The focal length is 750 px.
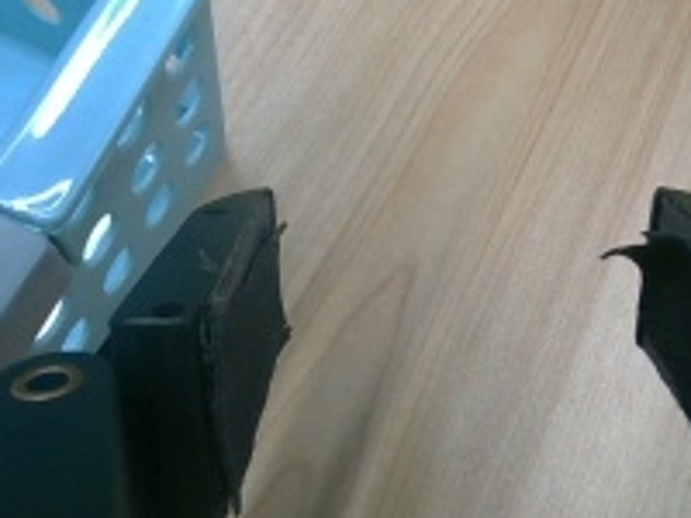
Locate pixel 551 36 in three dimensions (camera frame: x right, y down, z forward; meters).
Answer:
(0.055, -0.059, 0.195)

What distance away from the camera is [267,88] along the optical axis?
0.19 m

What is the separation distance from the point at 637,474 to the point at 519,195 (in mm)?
69

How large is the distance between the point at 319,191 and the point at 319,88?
2.8 cm

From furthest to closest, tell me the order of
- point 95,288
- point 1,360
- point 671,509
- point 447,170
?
point 447,170 → point 671,509 → point 95,288 → point 1,360

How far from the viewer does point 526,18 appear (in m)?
0.20

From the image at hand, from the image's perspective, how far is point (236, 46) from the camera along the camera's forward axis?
19.0cm

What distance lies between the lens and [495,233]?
0.572ft

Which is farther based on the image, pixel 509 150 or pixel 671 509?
pixel 509 150

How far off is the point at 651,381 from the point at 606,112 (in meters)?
0.07

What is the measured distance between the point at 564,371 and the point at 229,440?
10.2 centimetres

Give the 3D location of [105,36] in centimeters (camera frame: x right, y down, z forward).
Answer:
(-2.8, -2.6, 9.1)

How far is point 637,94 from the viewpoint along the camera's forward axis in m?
0.19

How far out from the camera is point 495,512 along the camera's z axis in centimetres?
15.2

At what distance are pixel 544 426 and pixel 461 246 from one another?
0.04 metres

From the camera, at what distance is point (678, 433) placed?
0.16 meters

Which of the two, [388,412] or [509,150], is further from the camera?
[509,150]

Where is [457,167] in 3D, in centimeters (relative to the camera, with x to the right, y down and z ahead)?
(2.8, -2.2, 18.0)

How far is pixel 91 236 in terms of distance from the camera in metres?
0.13

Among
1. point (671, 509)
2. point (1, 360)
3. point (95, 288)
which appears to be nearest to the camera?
point (1, 360)

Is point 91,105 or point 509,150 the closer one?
point 91,105

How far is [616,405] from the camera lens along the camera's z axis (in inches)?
6.31

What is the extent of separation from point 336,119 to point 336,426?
0.07 metres
